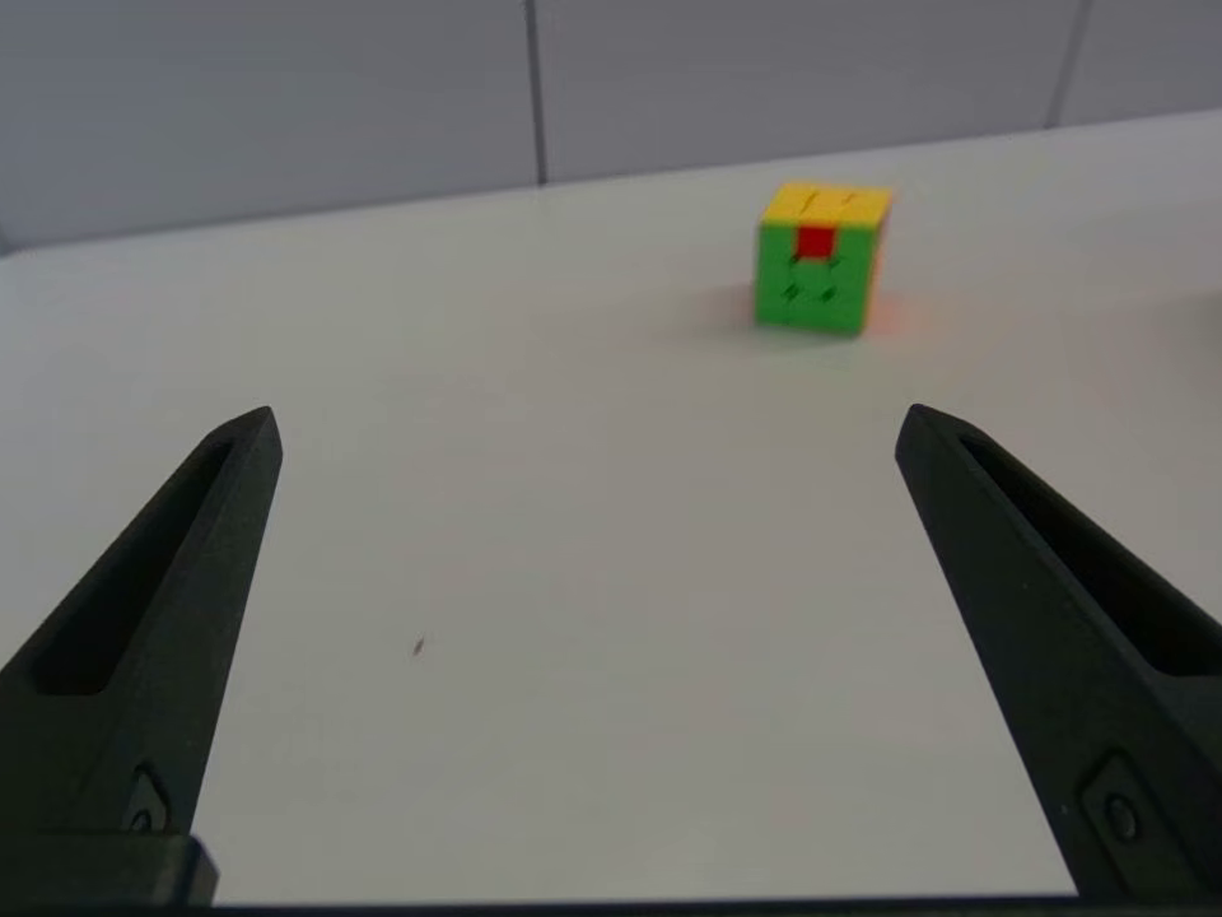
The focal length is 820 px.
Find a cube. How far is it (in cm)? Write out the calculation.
Position in the image: (822, 224)
Opposite edges: (810, 328), (828, 186)
Size in the image = √((828 - 810)² + (328 - 186)²) = 143 px
Actual size ≈ 7.0 cm
Depth = focal length × actual size / size in the image = 820 × 7.0 / 143 = 40.1 cm
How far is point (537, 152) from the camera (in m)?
0.615
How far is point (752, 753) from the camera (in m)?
0.237
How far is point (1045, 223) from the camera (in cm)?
50.2
